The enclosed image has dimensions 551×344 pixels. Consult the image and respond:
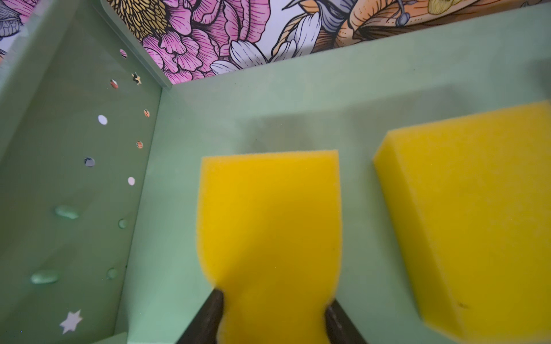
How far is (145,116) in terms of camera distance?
0.17 m

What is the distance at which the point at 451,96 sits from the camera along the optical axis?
0.13m

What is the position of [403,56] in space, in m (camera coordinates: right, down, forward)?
(0.101, -0.090, 0.147)

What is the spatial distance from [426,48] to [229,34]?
0.764 feet

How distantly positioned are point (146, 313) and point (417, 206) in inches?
6.30

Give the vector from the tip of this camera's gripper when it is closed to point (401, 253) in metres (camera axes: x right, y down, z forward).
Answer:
(0.072, -0.014, 0.010)

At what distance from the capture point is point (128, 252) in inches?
5.33

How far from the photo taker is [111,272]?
0.12m

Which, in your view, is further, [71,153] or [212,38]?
[212,38]

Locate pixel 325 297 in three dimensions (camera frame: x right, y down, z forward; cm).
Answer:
(2.2, 4.4, 7.8)

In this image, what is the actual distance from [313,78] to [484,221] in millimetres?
133

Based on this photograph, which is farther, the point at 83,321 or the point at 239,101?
the point at 239,101

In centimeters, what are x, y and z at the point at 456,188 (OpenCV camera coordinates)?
(8.0, 0.2, 8.3)

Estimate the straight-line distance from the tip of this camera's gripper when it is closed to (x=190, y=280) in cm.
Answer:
5.6

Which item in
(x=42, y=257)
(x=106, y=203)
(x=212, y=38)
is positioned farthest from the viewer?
(x=212, y=38)

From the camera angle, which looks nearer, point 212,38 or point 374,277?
point 374,277

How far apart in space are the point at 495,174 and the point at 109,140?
8.35 inches

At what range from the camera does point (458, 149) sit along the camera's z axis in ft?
0.29

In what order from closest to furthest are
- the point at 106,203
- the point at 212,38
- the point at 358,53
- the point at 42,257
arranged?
1. the point at 42,257
2. the point at 106,203
3. the point at 358,53
4. the point at 212,38

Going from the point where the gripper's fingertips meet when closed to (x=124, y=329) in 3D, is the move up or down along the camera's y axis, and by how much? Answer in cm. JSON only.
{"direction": "down", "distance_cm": 3.5}

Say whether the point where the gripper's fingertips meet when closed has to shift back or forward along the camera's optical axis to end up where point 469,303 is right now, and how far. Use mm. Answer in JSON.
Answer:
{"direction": "back", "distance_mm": 24}

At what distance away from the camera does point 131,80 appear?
0.511 ft

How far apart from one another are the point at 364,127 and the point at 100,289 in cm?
19.3

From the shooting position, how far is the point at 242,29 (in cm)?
26.1

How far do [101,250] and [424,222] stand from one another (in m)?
0.17

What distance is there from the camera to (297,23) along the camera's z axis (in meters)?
0.25

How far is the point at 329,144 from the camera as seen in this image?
135mm
